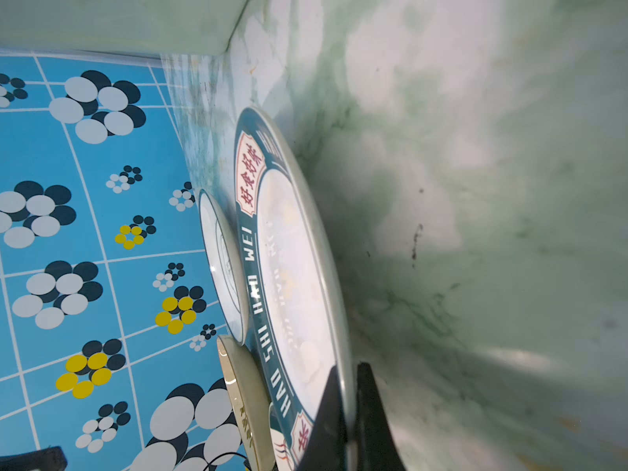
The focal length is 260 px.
Input: Identify the one closer to the camera: the spot at pixel x=451, y=121 or the spot at pixel x=252, y=243.
Output: the spot at pixel x=451, y=121
Input: between the spot at pixel x=361, y=42 and the spot at pixel x=141, y=338 which is further from camera
Output: the spot at pixel x=141, y=338
Input: Find the distance between the spot at pixel x=32, y=414 and the camera.
Output: 49.4 centimeters
Input: whats closer to the camera the spot at pixel x=137, y=429 or the spot at pixel x=424, y=316
Output: the spot at pixel x=424, y=316
